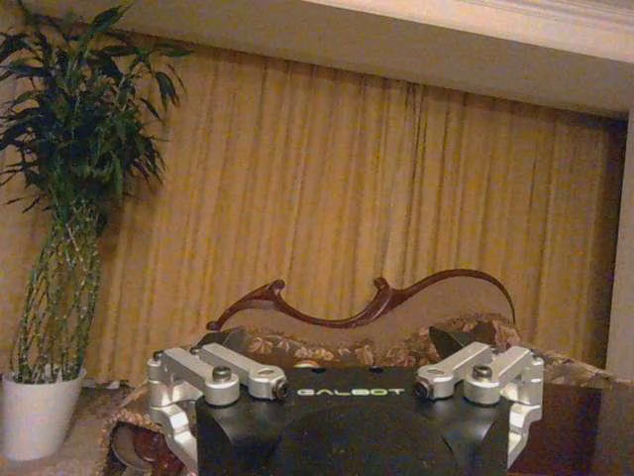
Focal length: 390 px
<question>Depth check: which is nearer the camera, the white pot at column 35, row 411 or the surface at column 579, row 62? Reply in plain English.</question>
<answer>Pretty sure it's the white pot at column 35, row 411.</answer>
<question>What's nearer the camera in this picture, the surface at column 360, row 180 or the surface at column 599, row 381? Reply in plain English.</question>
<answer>Closer: the surface at column 599, row 381</answer>
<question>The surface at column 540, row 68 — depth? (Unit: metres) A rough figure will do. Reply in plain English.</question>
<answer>The depth is 2.2 m.</answer>
